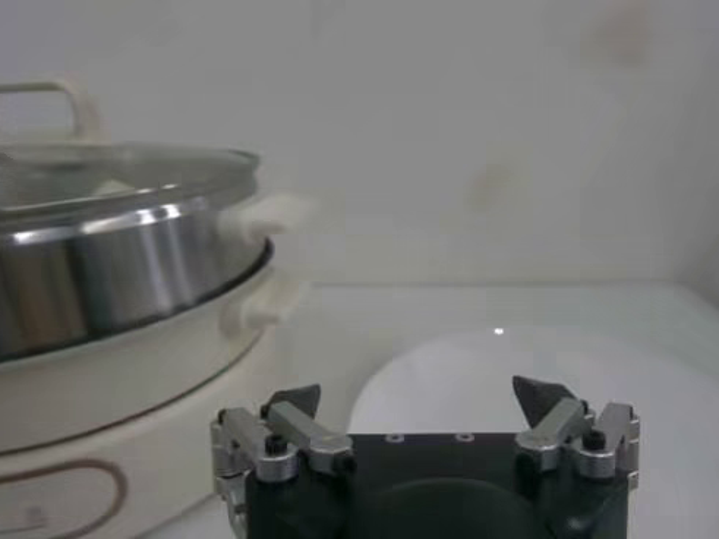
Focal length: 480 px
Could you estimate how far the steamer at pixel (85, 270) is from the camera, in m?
0.253 m
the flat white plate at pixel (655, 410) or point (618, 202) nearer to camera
The flat white plate at pixel (655, 410)
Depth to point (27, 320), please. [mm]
245 mm
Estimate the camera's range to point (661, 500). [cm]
30.5 cm
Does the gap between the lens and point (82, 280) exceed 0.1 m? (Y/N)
Y
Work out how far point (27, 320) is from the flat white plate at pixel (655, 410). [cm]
44.5 cm
